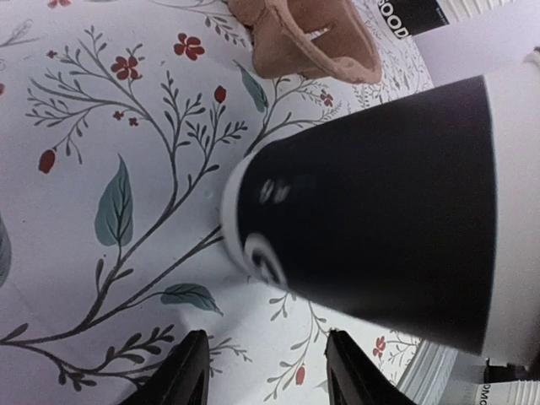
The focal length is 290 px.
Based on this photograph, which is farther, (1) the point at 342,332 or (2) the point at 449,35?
(2) the point at 449,35

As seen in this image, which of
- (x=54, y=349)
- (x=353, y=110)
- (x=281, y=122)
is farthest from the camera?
(x=353, y=110)

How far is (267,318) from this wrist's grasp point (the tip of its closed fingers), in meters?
0.030

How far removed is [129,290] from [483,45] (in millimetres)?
688

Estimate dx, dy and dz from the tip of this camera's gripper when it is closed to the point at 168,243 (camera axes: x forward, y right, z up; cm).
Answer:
(0.8, -3.7, 3.5)

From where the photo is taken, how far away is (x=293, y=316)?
134mm

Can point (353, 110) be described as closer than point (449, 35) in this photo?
Yes

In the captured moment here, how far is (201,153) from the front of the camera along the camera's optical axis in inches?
4.64

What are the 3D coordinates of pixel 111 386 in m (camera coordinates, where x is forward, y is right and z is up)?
(0.075, -0.054, -0.065)

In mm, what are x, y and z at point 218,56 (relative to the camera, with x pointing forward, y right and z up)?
(133, -25, 72)

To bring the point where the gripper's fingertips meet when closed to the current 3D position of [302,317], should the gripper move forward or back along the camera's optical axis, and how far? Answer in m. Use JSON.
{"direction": "forward", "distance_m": 0.044}

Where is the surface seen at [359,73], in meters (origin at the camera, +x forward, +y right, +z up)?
(0.131, 0.046, 0.063)

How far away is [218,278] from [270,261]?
33mm

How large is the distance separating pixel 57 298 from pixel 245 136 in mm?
105

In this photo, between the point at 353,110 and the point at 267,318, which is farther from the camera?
the point at 353,110

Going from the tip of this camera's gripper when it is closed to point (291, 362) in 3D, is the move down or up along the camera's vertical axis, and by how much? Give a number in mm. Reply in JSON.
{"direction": "down", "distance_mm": 30}

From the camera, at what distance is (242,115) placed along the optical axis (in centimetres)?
13.6

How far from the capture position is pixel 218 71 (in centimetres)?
13.2

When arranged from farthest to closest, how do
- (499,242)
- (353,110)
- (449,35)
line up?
(449,35) → (353,110) → (499,242)

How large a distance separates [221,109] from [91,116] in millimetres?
60

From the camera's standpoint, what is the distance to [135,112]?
10.1 cm

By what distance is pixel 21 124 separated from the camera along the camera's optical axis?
71mm

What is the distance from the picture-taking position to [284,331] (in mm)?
129

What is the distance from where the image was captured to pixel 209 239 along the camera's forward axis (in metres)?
0.113

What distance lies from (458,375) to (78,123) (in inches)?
21.55

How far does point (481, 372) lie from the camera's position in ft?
1.640

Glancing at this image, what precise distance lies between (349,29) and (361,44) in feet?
0.043
